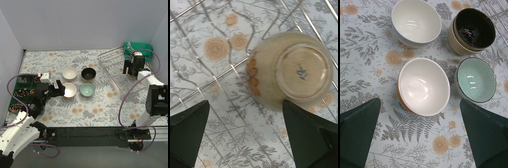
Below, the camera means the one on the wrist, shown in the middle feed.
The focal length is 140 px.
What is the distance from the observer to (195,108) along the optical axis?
0.113 m

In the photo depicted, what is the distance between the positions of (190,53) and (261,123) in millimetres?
169

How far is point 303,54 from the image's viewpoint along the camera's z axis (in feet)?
0.469

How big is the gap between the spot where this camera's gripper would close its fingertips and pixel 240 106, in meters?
0.087

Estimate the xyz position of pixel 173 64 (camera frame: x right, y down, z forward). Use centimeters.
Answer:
(-13.3, -3.3, 22.1)

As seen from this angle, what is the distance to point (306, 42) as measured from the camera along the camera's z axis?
0.146 meters

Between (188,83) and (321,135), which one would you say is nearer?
(321,135)

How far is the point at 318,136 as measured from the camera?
0.076 m

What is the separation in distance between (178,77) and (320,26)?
0.844ft

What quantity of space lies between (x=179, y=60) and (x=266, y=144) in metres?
0.206

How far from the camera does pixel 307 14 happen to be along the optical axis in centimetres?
23.9

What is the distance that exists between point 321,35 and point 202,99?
0.759 feet

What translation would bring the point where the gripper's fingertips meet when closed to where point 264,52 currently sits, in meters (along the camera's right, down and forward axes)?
(0.021, -0.056, 0.004)

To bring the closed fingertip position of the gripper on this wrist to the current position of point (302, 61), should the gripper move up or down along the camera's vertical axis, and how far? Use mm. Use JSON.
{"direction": "up", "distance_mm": 44}

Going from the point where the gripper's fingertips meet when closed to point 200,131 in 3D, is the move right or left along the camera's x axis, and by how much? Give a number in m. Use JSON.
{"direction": "left", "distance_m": 0.038}

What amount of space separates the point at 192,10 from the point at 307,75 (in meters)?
0.209

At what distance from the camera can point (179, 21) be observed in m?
0.221

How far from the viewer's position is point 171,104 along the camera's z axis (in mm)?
222

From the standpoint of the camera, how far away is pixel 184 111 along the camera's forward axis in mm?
103

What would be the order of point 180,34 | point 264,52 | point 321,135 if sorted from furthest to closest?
point 180,34 → point 264,52 → point 321,135

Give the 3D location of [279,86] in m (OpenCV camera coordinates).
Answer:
(0.026, 0.003, 0.141)

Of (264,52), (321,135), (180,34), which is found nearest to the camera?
(321,135)

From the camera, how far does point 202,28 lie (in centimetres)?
22.4

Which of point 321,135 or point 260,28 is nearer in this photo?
point 321,135

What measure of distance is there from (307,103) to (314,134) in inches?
3.11

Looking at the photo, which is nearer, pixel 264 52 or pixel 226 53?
pixel 264 52

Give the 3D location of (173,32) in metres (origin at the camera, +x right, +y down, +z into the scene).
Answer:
(-0.133, -0.086, 0.220)
